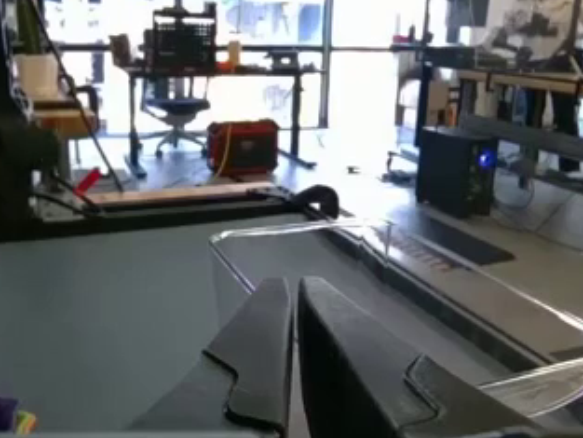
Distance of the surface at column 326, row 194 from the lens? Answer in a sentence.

In camera coordinates, the surface at column 326, row 194 has a depth of 85.7 cm.

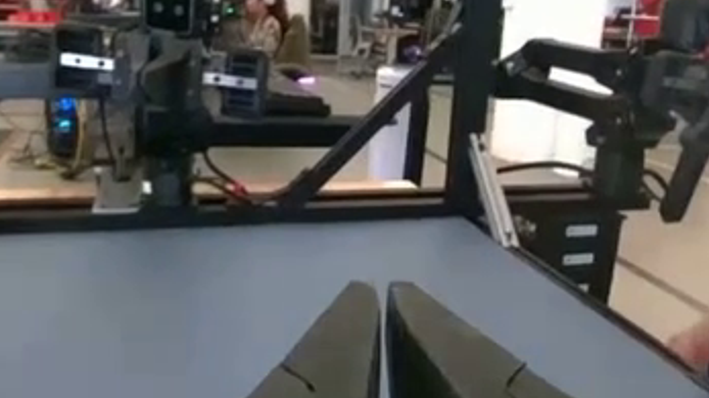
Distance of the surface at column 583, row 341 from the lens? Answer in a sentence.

In camera coordinates, the surface at column 583, row 341 has a depth of 55.4 cm.

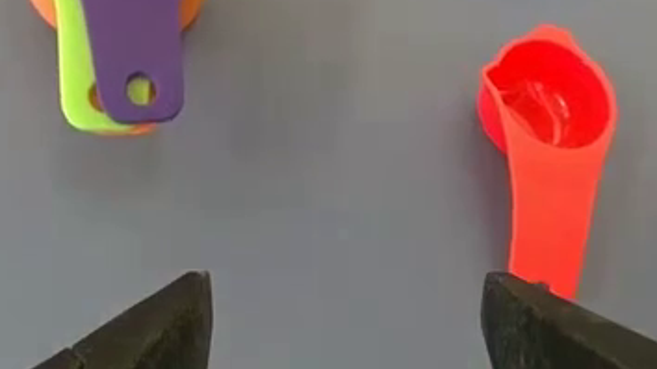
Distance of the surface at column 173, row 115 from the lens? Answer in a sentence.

In camera coordinates, the surface at column 173, row 115 has a depth of 21.1 cm.

